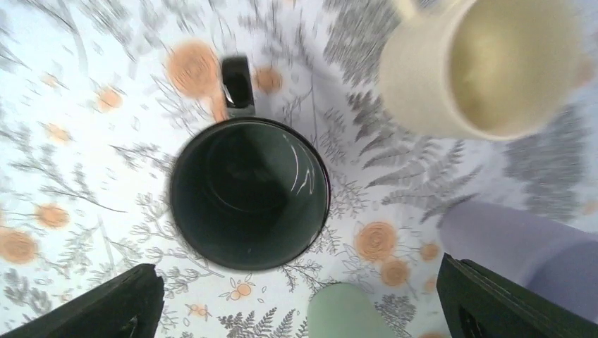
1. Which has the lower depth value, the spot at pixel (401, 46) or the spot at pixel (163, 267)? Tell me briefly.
Going with the spot at pixel (401, 46).
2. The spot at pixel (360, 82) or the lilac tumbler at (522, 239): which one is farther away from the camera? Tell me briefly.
The spot at pixel (360, 82), by depth.
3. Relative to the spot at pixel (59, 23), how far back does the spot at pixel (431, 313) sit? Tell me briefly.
I'd say 0.102 meters.
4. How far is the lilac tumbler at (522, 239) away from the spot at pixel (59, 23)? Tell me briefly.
Close to 0.350 meters.
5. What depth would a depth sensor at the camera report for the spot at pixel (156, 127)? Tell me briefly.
It's about 0.235 meters away.
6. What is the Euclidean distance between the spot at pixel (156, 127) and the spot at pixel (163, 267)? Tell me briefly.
About 0.121 meters.
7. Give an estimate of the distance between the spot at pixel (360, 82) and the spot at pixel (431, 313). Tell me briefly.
Somewhere around 0.245 meters.
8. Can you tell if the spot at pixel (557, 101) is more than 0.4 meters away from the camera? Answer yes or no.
no
